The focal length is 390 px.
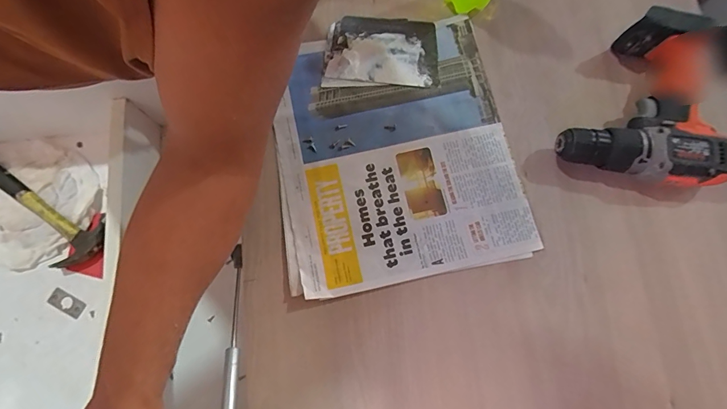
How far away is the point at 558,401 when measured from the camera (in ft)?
1.33

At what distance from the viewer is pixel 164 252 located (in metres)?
0.33

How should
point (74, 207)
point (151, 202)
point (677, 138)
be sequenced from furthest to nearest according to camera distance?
point (74, 207), point (677, 138), point (151, 202)

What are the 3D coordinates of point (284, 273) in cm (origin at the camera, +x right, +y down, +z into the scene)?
(-8.6, 7.5, 43.2)

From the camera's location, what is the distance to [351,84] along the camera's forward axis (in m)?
0.48

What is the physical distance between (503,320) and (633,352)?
13.2cm

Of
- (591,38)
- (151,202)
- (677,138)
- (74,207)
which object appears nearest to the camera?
(151,202)

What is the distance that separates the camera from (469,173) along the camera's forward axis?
0.45 metres

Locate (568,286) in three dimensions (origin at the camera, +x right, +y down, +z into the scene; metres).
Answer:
(0.226, 0.090, 0.430)

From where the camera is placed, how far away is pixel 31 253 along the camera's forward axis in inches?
24.51

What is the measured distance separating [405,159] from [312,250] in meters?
0.15

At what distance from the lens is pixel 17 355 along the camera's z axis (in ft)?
1.94

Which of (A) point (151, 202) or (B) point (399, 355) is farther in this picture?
(B) point (399, 355)

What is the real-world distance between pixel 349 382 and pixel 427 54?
1.288 ft

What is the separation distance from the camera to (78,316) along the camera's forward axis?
60.6 centimetres

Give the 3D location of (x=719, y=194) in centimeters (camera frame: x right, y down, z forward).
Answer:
(41.3, -1.2, 44.5)

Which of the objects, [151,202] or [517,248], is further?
[517,248]

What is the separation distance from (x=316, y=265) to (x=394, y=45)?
0.951ft

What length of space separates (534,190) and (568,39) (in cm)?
22.8

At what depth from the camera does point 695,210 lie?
17.39 inches

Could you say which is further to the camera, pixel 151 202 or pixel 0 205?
pixel 0 205

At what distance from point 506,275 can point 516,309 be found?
0.04 metres

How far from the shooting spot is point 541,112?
0.47 meters
